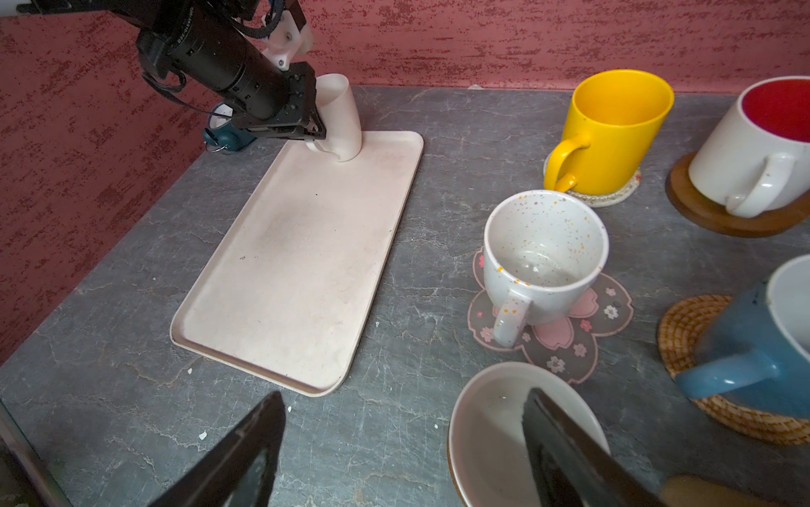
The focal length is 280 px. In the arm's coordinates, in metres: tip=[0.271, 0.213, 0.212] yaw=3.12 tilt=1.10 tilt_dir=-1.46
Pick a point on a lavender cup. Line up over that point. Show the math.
Lavender cup: pixel (490, 438)
Spot straight below the gripper: (454, 440)
Error right in the picture ≈ 0.030 m
Error up in the picture ≈ -0.002 m
Picture right, in the arm's axes = (cos(yaw), sin(yaw)) = (cos(3.12), sin(3.12)) = (-1.000, 0.022)
Picture up, in the arm's axes = (-sin(yaw), cos(yaw)) = (-0.022, -1.000)
Move = error right × picture right + error up × picture up = 0.030 × (-1.000, 0.022) + (-0.002) × (-0.022, -1.000) = (-0.030, 0.003) m
Goal = tip + move = (0.271, 0.213) + (-0.030, 0.003) = (0.241, 0.216) m
Length of the move = √((-0.030)² + 0.003²) = 0.030 m
Lined up before the move (within 0.02 m)? 0.030 ≥ 0.02, so no
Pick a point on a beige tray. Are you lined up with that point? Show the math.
Beige tray: pixel (298, 263)
Spot straight below the gripper: (454, 440)
Error right in the picture ≈ -0.191 m
Error up in the picture ≈ 0.198 m
Picture right, in the arm's axes = (cos(yaw), sin(yaw)) = (cos(3.12), sin(3.12)) = (-1.000, 0.022)
Picture up, in the arm's axes = (-sin(yaw), cos(yaw)) = (-0.022, -1.000)
Move = error right × picture right + error up × picture up = -0.191 × (-1.000, 0.022) + 0.198 × (-0.022, -1.000) = (0.187, -0.202) m
Goal = tip + move = (0.271, 0.213) + (0.187, -0.202) = (0.458, 0.011) m
Length of the move = √(0.187² + (-0.202)²) = 0.275 m
Lined up (within 0.02 m)? 0.275 ≥ 0.02, so no
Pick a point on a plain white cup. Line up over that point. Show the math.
Plain white cup: pixel (340, 119)
Spot straight below the gripper: (454, 440)
Error right in the picture ≈ -0.113 m
Error up in the picture ≈ 0.370 m
Picture right, in the arm's axes = (cos(yaw), sin(yaw)) = (cos(3.12), sin(3.12)) = (-1.000, 0.022)
Picture up, in the arm's axes = (-sin(yaw), cos(yaw)) = (-0.022, -1.000)
Move = error right × picture right + error up × picture up = -0.113 × (-1.000, 0.022) + 0.370 × (-0.022, -1.000) = (0.105, -0.372) m
Goal = tip + move = (0.271, 0.213) + (0.105, -0.372) = (0.376, -0.159) m
Length of the move = √(0.105² + (-0.372)²) = 0.387 m
Lined up before the move (within 0.02 m)? 0.387 ≥ 0.02, so no
